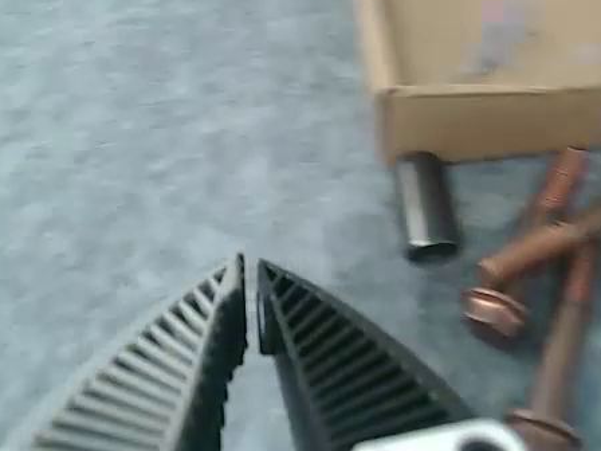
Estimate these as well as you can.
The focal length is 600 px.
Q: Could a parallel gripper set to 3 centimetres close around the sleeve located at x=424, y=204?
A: Yes
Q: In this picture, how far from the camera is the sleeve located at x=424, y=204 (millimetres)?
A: 187 millimetres
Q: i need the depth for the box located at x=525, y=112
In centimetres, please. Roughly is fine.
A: 19 centimetres
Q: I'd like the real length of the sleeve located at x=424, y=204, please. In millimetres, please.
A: 34 millimetres
